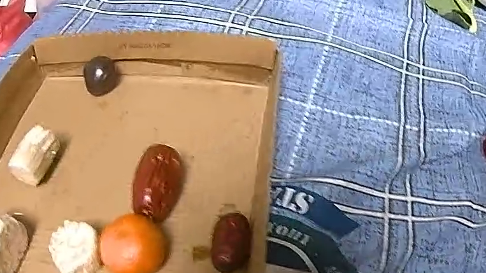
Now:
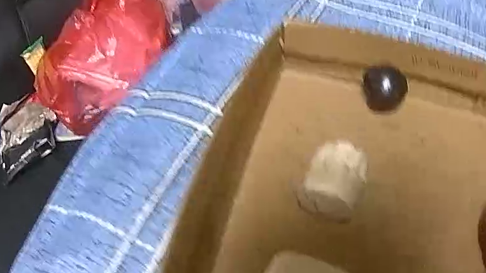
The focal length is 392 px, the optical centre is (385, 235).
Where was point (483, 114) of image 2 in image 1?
[190, 76]
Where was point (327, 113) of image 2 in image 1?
[60, 106]
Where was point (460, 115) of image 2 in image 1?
[167, 82]
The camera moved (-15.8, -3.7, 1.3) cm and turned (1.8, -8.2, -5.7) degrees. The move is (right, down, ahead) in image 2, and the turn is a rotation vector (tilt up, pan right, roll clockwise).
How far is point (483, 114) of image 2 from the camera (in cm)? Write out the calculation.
In image 1: (190, 76)
Lens distortion: too large to triangulate
Depth ≈ 24.7 cm
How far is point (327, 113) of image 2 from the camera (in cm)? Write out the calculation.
In image 1: (60, 106)
Lens distortion: too large to triangulate
Depth ≈ 21.6 cm
